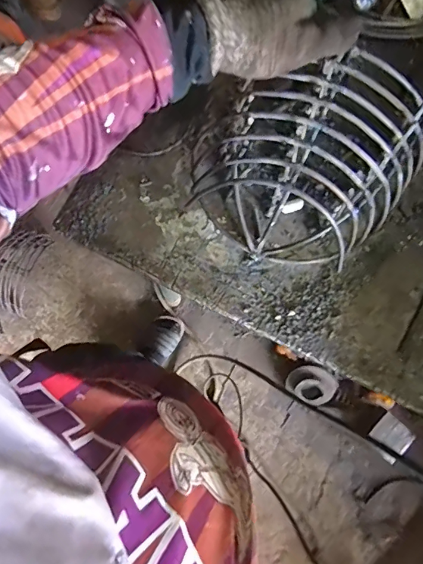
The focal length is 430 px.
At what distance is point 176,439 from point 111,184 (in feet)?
0.902

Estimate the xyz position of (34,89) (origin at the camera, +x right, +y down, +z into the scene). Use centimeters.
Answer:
(-11.4, -12.4, 26.5)

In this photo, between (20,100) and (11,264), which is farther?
(11,264)

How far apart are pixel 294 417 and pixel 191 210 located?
988 millimetres

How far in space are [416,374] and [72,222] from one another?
0.386 metres

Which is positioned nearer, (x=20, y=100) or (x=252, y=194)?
(x=20, y=100)

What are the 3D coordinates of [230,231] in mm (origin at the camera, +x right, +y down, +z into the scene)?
(20, -55, 455)

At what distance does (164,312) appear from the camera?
4.284 ft

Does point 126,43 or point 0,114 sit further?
point 126,43

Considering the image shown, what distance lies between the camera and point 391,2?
1.565ft

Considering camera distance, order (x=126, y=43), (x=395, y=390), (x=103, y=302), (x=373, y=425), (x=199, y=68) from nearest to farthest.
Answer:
(x=126, y=43) → (x=199, y=68) → (x=395, y=390) → (x=373, y=425) → (x=103, y=302)

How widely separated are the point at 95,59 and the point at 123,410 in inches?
9.68

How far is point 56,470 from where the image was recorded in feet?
0.640

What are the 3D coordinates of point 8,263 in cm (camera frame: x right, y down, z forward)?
(-58.5, -5.4, 120.3)

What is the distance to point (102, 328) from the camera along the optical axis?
51.67 inches

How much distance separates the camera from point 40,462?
19.4 centimetres

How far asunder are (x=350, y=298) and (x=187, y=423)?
224 mm

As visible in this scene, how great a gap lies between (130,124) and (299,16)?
0.162m

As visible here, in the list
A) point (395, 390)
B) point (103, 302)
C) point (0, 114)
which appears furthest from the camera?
point (103, 302)

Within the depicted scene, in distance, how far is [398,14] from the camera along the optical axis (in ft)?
1.590

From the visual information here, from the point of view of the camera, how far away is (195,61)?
31.6cm

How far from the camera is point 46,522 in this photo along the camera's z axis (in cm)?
18.0

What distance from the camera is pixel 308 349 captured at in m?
0.438
